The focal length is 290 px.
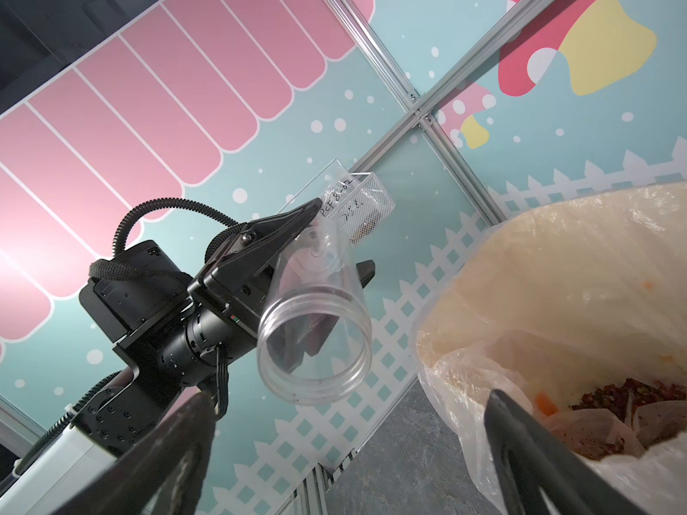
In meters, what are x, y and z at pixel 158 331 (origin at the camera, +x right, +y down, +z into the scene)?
(-0.158, 0.059, 0.253)

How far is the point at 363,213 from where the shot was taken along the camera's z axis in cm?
56.0

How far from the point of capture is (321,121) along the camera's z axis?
0.664m

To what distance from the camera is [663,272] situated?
23.4 cm

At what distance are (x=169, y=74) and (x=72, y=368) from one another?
581 millimetres

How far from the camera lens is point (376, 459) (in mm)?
581

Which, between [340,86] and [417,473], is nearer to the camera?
[417,473]

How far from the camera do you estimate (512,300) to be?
0.308 meters

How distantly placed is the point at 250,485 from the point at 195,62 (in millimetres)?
873

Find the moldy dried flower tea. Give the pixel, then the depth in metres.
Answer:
(629, 392), 0.320 metres

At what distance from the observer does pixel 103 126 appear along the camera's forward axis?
22.83 inches

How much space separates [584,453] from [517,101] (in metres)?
0.510

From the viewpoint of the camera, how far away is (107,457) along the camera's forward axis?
0.259 m

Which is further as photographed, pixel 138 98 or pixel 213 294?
pixel 138 98

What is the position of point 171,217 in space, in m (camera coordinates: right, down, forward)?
(-0.356, -0.078, 0.609)

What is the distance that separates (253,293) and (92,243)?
57.4 centimetres

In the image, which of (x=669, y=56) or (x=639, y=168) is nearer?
(x=669, y=56)

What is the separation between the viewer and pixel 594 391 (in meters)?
0.349
